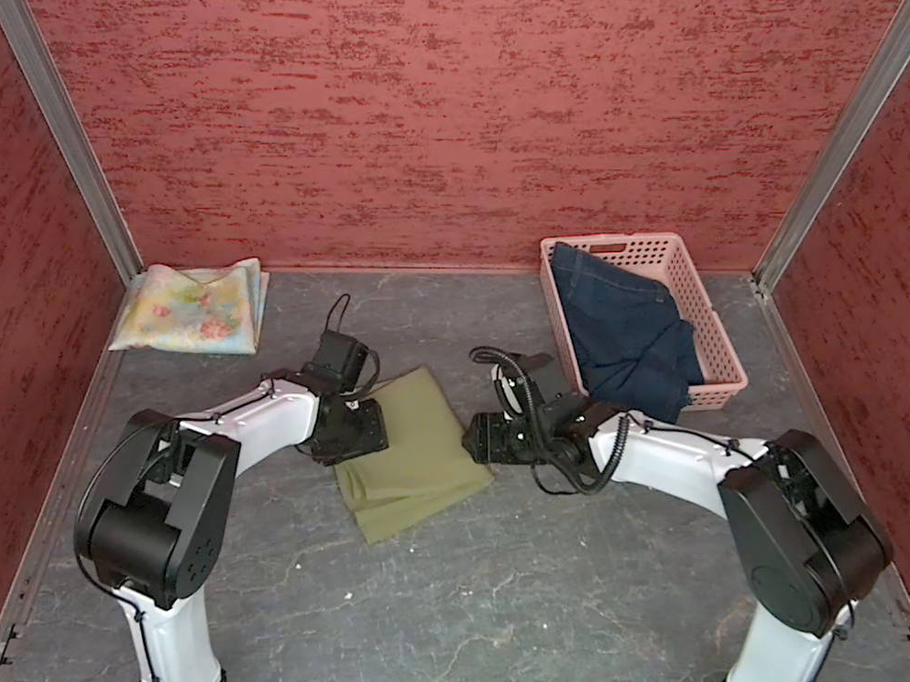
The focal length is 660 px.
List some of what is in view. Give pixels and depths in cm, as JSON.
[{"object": "floral pastel skirt", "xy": [167, 308], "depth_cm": 114.0}, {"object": "blue denim skirt", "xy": [631, 331], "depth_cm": 109.6}, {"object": "pink plastic basket", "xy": [723, 374], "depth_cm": 104.2}]
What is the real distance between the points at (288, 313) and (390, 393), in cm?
27.4
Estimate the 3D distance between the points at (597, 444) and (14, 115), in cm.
88.9
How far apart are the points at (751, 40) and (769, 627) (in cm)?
77.7
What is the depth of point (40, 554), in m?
0.932
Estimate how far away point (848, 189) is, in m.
1.062
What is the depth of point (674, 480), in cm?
61.1
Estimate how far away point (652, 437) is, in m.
0.630
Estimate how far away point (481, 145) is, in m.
1.061
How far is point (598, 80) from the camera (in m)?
0.972
